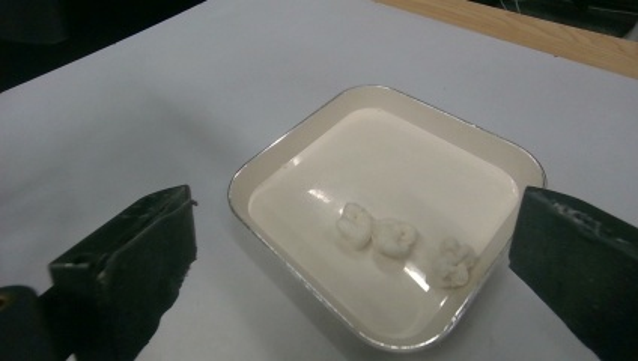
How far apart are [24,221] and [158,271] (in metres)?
0.242

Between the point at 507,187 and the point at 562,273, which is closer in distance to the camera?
the point at 562,273

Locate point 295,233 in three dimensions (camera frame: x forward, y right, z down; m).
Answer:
(0.201, -0.014, 0.033)

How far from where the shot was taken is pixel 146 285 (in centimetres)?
6.6

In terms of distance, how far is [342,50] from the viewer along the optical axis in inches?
12.82

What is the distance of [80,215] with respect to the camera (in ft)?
0.758

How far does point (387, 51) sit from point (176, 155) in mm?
215

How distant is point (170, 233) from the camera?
2.89 inches

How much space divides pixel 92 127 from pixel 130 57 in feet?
0.382

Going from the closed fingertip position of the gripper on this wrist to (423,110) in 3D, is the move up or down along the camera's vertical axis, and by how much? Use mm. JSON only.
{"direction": "up", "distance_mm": 57}

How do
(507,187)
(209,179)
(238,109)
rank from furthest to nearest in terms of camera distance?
1. (238,109)
2. (209,179)
3. (507,187)

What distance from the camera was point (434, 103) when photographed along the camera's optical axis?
26.2cm

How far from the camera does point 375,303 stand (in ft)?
0.555

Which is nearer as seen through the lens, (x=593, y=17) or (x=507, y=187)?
(x=507, y=187)

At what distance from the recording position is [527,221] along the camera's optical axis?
3.15 inches

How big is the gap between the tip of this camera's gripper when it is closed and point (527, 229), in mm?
54

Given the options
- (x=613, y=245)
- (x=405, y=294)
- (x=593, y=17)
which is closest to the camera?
(x=613, y=245)

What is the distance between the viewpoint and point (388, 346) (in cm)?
14.5

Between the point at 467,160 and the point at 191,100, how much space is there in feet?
0.790

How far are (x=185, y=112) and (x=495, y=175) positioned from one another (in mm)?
254

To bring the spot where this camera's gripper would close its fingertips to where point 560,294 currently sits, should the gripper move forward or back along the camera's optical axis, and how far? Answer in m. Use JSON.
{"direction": "back", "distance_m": 0.039}

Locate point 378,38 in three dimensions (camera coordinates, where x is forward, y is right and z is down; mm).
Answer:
(332, 61, -145)

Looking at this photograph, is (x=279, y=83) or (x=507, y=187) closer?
(x=507, y=187)

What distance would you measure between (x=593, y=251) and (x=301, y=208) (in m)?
0.161

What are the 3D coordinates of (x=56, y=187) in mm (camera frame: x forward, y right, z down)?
(252, -203, 6)

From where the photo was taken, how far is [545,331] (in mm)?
153

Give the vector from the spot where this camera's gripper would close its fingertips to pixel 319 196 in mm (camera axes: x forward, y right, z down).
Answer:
(103, -8, 4)
